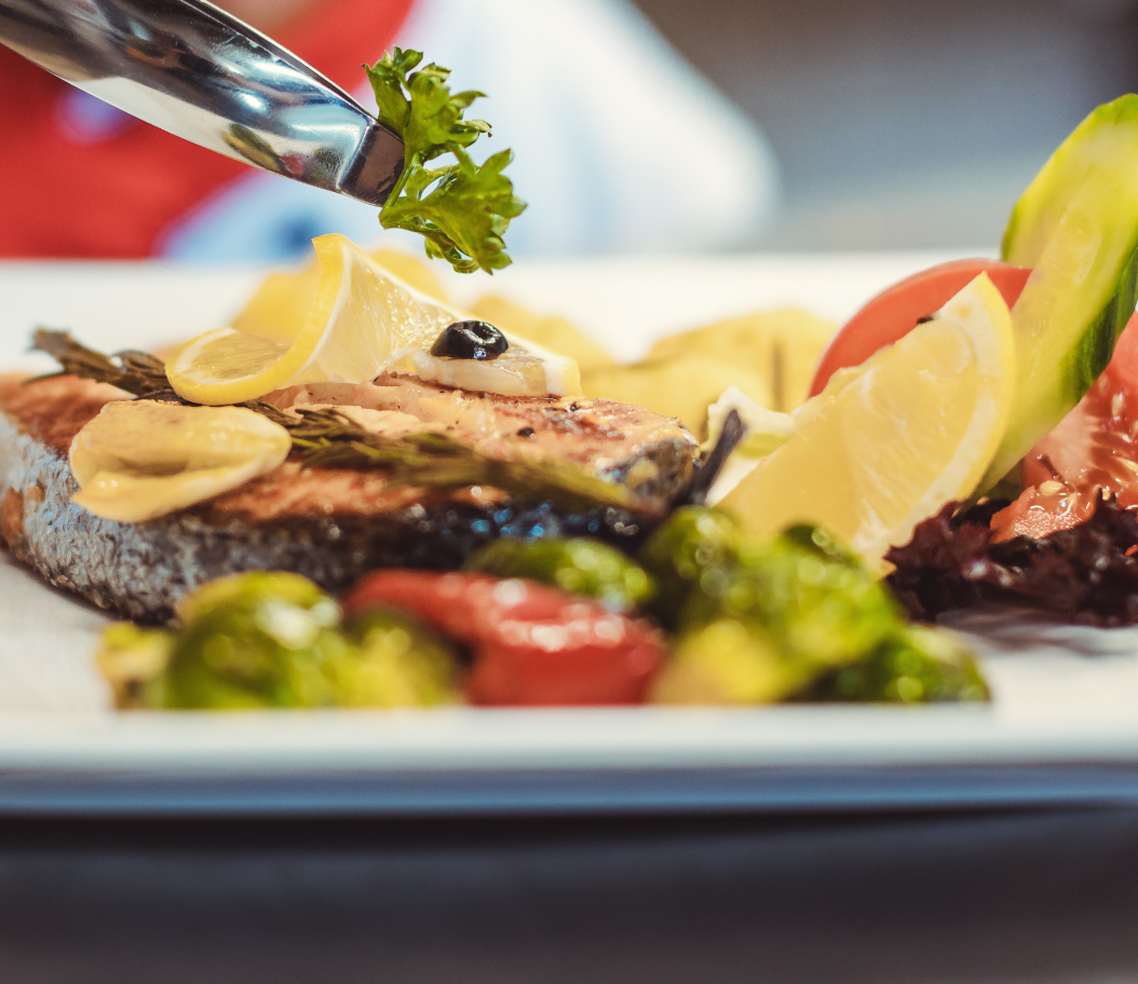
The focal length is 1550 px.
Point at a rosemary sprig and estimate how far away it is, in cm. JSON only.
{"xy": [360, 441], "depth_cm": 25.7}
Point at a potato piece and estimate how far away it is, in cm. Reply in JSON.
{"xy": [674, 387], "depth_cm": 35.1}
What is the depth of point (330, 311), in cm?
26.9
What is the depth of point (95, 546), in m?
0.261
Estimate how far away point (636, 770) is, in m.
0.185
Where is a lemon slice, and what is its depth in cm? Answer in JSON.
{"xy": [357, 343], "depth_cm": 27.6}
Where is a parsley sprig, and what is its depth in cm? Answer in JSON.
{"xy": [446, 189], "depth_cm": 27.9}
